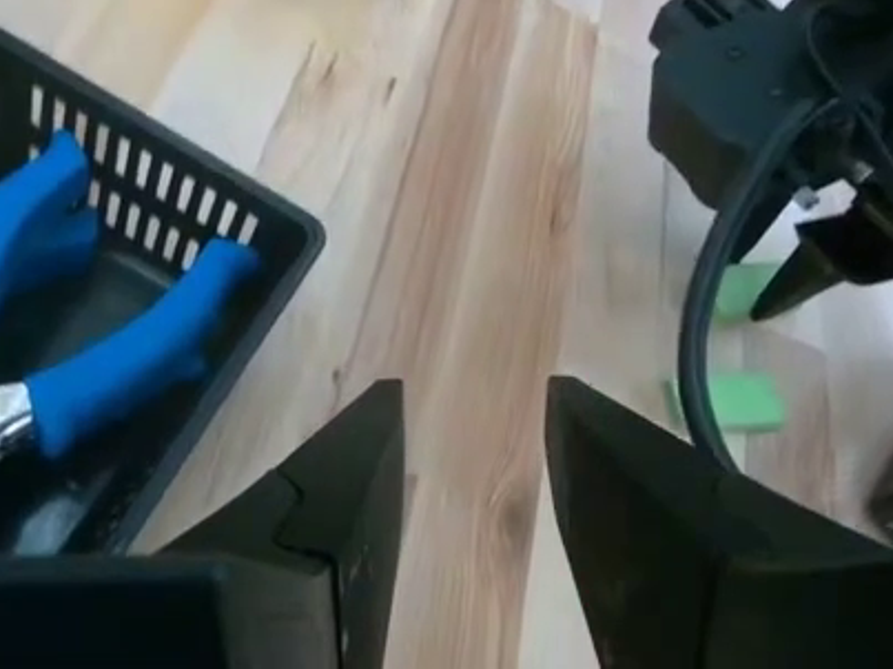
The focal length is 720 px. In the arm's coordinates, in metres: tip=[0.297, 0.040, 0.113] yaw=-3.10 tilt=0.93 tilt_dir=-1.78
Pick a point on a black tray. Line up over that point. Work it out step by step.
Black tray: pixel (224, 215)
Where the gripper would land: (317, 549)
Error right in the picture: about -0.043 m
Error up in the picture: about 0.085 m
Picture right, in the arm's axes = (cos(yaw), sin(yaw)) = (cos(-3.10), sin(-3.10)) = (-0.999, -0.042)
Picture up, in the arm's axes = (-sin(yaw), cos(yaw)) = (0.042, -0.999)
Move = error right * picture right + error up * picture up = -0.043 * (-0.999, -0.042) + 0.085 * (0.042, -0.999) = (0.047, -0.083) m
Goal = tip + move = (0.297, 0.040) + (0.047, -0.083) = (0.344, -0.043) m
Length of the move = sqrt(0.047^2 + (-0.083)^2) = 0.095 m
Lined up already (within 0.02 m)? 0.095 >= 0.02, so no
